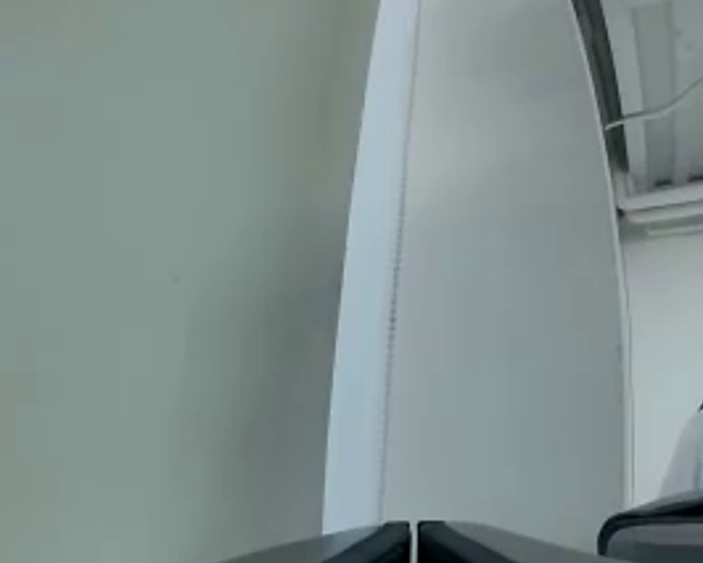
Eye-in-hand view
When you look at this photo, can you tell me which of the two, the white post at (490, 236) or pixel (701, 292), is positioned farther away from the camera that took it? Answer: Pixel (701, 292).
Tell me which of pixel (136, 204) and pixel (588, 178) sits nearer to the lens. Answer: Pixel (136, 204).
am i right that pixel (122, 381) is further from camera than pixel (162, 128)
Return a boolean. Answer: False
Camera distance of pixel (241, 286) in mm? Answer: Approx. 234 mm.
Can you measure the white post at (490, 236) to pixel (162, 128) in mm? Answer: Approx. 209 mm.
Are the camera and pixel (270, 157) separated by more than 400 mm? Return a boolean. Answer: False
